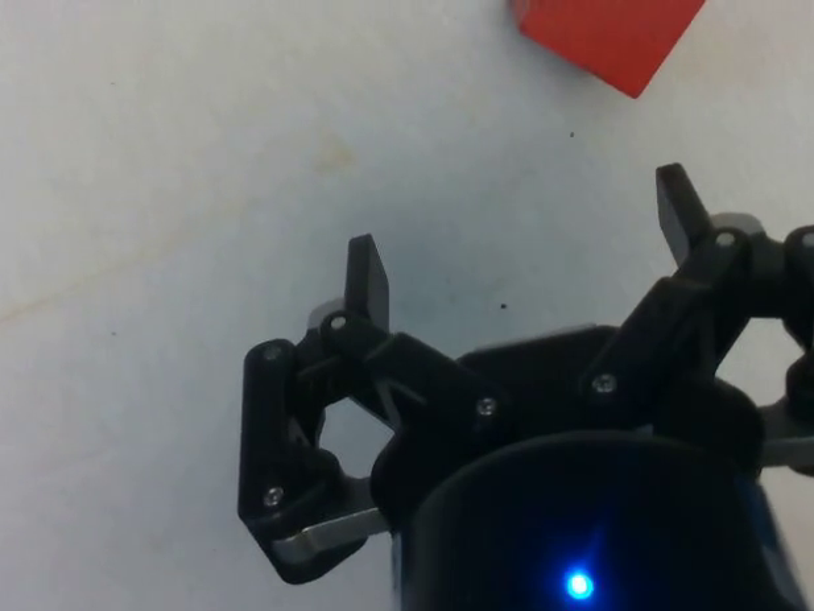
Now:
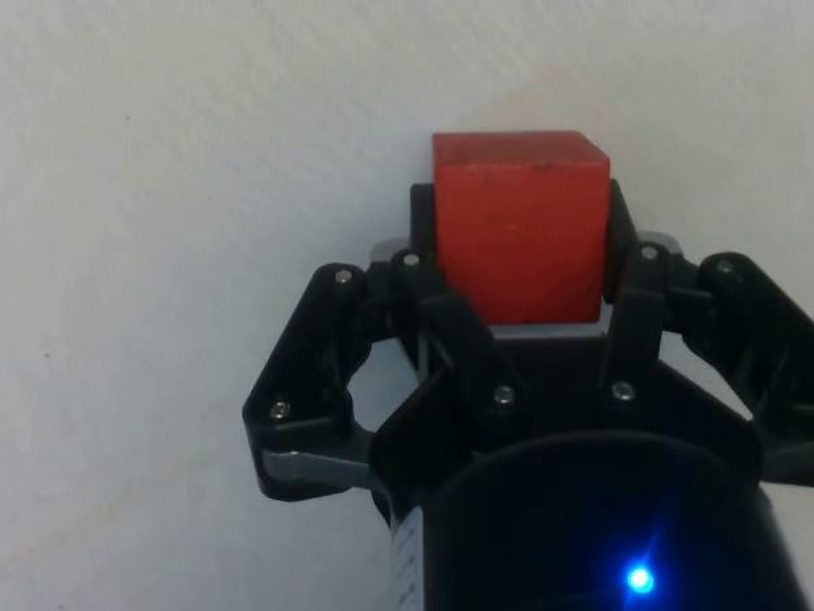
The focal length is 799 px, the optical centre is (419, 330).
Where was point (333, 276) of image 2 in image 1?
moved
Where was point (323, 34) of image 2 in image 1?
out of view
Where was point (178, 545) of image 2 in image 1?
[227, 282]
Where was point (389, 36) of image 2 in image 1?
out of view
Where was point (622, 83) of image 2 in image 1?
out of view
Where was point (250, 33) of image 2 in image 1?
out of view
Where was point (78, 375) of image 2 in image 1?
[140, 106]
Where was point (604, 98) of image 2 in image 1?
out of view
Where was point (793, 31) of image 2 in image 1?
out of view
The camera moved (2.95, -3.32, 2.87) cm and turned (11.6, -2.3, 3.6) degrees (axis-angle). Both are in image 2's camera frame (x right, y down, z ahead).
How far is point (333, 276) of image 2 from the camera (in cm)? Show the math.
In image 1: it moved, so can't triangulate
Depth ≈ 19.6 cm
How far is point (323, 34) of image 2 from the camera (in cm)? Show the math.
In image 1: out of view, so can't triangulate
Depth ≈ 26.7 cm
